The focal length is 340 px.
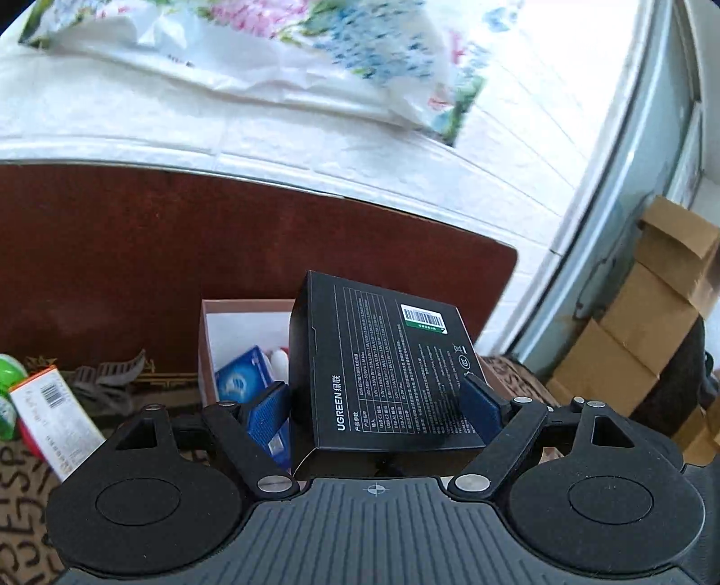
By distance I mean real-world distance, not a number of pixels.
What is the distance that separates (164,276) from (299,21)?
25.3 centimetres

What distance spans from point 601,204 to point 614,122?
21.7cm

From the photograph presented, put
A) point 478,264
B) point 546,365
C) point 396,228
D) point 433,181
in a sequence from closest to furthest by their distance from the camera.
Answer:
point 396,228, point 433,181, point 478,264, point 546,365

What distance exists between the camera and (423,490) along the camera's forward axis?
0.198ft

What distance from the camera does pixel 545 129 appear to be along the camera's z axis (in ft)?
1.519

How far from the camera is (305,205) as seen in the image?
308 millimetres

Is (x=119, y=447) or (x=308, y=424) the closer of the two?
(x=119, y=447)

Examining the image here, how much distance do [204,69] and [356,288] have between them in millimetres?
228

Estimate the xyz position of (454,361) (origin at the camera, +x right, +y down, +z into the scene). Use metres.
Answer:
(0.040, 0.027, 0.162)

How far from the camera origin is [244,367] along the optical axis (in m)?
0.260

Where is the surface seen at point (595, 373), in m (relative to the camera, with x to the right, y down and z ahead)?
(0.823, 0.252, 1.039)

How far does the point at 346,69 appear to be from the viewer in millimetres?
248

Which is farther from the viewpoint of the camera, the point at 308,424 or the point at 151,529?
the point at 308,424

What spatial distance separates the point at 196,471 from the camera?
0.197 feet

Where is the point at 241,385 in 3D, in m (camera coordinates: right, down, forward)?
(-0.104, 0.063, 0.247)

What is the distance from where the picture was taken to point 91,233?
0.209 metres

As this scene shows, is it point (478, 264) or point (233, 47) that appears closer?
point (233, 47)

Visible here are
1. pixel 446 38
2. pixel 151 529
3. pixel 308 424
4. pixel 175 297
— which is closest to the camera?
pixel 151 529

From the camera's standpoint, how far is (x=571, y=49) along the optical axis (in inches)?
15.07

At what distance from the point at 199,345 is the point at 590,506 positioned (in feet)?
1.116

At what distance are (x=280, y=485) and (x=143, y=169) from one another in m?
0.270

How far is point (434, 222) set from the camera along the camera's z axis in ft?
1.307

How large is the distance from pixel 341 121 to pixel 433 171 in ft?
0.481
